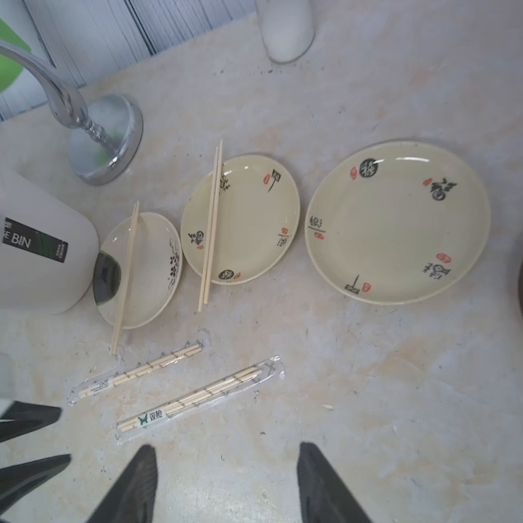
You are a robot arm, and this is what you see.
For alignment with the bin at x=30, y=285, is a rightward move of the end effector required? no
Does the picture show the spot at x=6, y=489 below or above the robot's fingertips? The spot at x=6, y=489 appears below the robot's fingertips in the picture.
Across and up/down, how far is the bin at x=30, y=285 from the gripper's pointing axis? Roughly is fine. It's 10 inches left and 3 inches down.
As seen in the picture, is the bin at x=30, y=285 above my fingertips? Yes.
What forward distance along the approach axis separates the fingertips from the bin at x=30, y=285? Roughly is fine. 10 inches from the fingertips.
